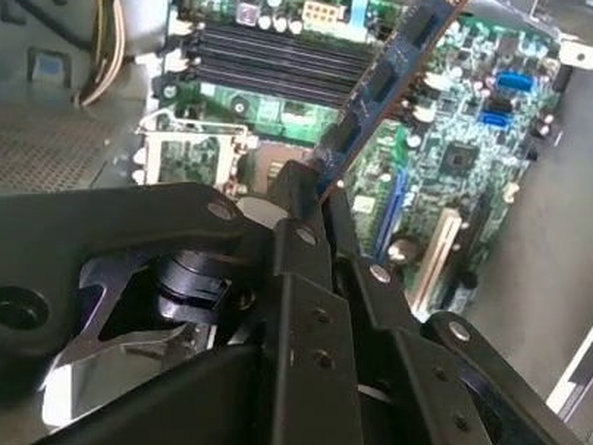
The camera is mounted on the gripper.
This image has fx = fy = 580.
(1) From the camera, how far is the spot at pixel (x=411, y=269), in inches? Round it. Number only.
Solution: 17
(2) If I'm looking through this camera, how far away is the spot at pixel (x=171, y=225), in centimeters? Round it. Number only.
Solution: 10
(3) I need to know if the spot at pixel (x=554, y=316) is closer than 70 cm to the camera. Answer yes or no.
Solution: Yes.
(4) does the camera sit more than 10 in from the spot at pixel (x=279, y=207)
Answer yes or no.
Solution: No.
